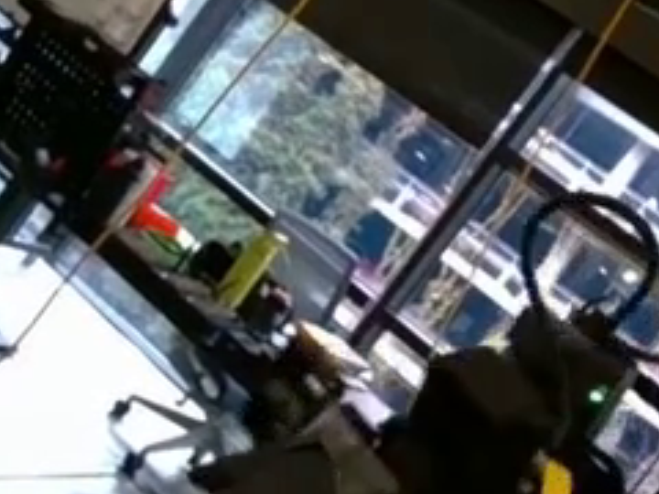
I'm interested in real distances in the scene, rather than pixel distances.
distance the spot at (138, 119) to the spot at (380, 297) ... 1.53 m
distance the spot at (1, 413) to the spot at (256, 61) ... 1.87 m
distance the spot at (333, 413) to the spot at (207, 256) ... 2.48 m
